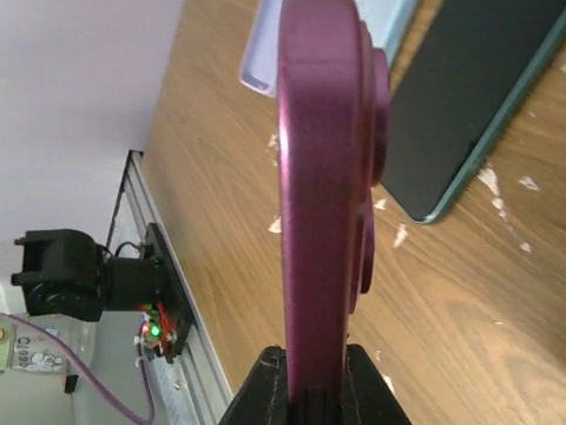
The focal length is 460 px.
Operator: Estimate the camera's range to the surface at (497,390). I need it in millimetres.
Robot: approx. 187 mm
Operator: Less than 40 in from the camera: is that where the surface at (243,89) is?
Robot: yes
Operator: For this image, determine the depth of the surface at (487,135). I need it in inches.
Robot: approx. 7.7 in
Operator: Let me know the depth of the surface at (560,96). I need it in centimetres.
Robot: approx. 17.9 cm
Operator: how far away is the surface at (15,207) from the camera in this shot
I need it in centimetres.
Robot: approx. 77.0 cm
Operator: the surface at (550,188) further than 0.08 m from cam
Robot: yes
